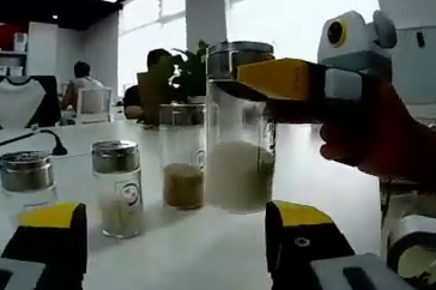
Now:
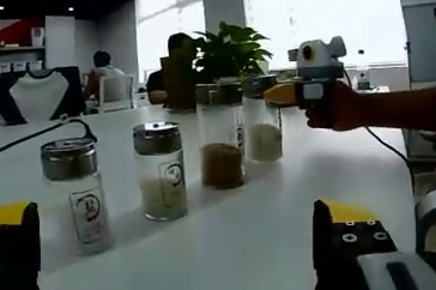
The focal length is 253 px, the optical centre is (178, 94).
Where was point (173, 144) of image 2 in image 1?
[130, 163]
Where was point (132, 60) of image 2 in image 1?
[111, 73]
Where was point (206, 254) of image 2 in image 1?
[158, 274]
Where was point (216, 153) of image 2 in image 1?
[177, 174]
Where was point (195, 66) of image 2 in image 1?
[172, 83]
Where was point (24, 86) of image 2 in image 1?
[2, 92]
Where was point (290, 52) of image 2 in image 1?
hidden
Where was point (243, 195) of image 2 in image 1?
[203, 217]
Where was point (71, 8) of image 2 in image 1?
[55, 16]
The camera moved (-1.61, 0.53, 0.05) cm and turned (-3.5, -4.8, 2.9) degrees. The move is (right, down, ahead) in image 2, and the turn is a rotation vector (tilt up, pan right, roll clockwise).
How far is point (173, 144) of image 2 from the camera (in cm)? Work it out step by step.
Same point in image 1: (130, 163)
Lens distortion: small
Corrected for the turn = (130, 163) rotated by (3.5, 4.8, -2.9) degrees = (155, 148)
Disparity in x = 155 - 173 = -18 px
Pixels from centre = 155 - 178 = -23 px
Depth = (focal length * move right - pixels from centre * move ahead) / disparity = (253 * (-1.61) - (-23) * 0.05) / (-18) = (-407.33 - (-1.15)) / (-18) = -406.18 / (-18) = 22.6 cm
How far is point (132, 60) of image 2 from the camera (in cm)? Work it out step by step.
Same point in image 1: (111, 73)
Lens distortion: small
Corrected for the turn = (111, 73) rotated by (3.5, 4.8, -2.9) degrees = (132, 61)
Disparity in y = 61 - 60 = 1 px, too small to triangulate
Depth ≈ 453.4 cm
